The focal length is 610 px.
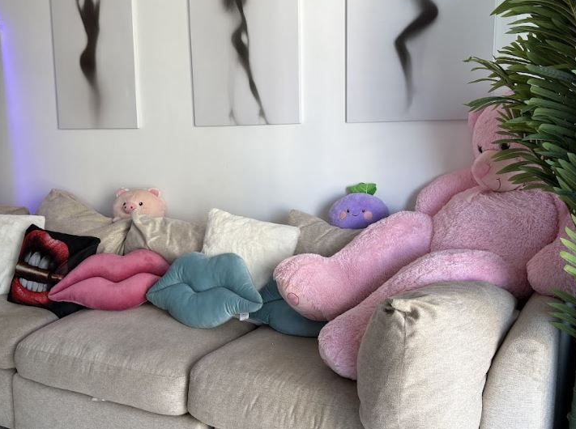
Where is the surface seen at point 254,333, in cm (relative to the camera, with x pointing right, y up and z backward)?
(-12, -43, -223)

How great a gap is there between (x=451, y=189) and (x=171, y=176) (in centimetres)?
146

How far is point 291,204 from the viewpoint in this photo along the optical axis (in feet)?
9.25

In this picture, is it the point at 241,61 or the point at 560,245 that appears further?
the point at 241,61

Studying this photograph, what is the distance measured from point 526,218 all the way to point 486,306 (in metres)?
0.51

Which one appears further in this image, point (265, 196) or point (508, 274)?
point (265, 196)

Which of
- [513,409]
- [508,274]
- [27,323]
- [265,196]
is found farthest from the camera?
[265,196]

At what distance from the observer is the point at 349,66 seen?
256 cm

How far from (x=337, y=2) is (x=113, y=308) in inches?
61.8

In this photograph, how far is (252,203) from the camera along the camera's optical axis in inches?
115

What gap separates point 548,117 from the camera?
1625mm

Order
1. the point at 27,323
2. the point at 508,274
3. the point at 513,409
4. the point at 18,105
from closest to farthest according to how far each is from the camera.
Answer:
the point at 513,409
the point at 508,274
the point at 27,323
the point at 18,105

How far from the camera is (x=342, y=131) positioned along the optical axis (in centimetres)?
264

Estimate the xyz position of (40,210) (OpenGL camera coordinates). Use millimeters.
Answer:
(-1344, 24, -3263)

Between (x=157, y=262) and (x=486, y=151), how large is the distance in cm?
139

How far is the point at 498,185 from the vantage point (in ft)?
6.90

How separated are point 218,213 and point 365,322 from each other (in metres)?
1.05

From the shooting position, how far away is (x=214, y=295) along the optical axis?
2.26m

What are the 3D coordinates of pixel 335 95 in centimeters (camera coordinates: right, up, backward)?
(20, 51, -262)

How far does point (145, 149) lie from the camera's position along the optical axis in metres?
3.18

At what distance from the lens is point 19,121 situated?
3.61 meters

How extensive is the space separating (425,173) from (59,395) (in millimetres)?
1640
